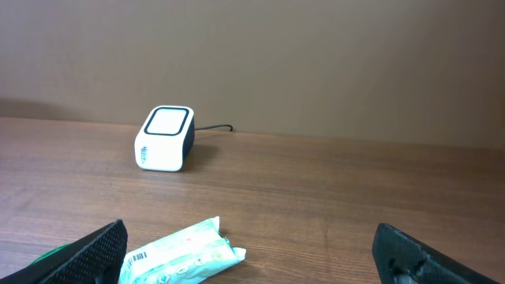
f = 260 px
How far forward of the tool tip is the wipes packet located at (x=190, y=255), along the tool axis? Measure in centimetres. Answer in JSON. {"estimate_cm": 11.9}
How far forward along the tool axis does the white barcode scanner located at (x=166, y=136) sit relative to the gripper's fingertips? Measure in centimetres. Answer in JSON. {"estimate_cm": 34.4}
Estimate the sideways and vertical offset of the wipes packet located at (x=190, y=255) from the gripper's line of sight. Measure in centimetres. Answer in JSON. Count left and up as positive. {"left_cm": 6.2, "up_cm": -14.6}
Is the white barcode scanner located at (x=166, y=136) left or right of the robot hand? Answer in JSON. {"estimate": "left"}
